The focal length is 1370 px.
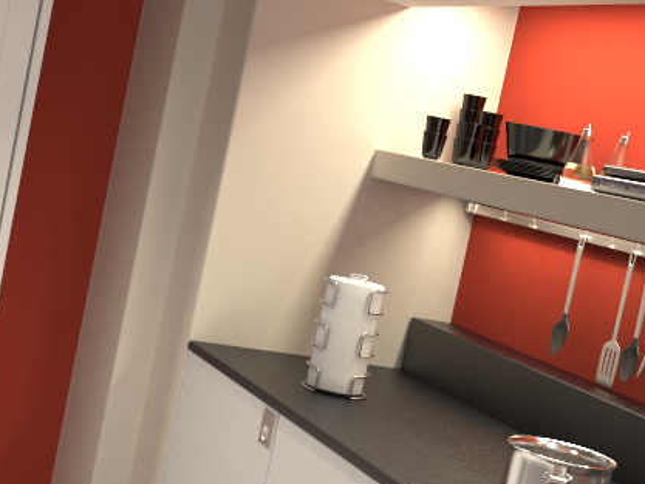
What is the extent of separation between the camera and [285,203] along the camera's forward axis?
394 centimetres

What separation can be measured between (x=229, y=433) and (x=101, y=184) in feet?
4.04

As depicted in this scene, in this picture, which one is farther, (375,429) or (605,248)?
(605,248)

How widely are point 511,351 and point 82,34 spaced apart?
66.4 inches

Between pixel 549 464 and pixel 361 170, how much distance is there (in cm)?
170

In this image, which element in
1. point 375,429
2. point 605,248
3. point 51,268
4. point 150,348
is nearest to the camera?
point 375,429

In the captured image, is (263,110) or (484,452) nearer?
(484,452)

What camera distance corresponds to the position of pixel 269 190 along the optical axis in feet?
12.9

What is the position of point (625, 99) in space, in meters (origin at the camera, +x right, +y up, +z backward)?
(0.79, 0.37, -3.62)

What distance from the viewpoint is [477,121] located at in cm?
402

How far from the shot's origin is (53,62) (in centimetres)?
431

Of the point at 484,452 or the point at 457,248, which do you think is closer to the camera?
the point at 484,452

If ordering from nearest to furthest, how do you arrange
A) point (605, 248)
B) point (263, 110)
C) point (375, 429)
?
point (375, 429) → point (605, 248) → point (263, 110)

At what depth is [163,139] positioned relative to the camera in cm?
405

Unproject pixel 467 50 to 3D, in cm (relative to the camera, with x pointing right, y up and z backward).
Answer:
(43, 57, -411)

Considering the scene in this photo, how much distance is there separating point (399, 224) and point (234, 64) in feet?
2.27

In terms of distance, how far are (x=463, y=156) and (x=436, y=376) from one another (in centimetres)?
65

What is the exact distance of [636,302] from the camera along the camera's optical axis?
3449 mm

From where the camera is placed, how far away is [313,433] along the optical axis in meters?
3.07

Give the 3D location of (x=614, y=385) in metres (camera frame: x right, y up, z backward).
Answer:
(0.73, -0.36, -3.47)

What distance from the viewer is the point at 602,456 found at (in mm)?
2605

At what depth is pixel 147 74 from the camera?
424cm

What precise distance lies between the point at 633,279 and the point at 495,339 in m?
0.61
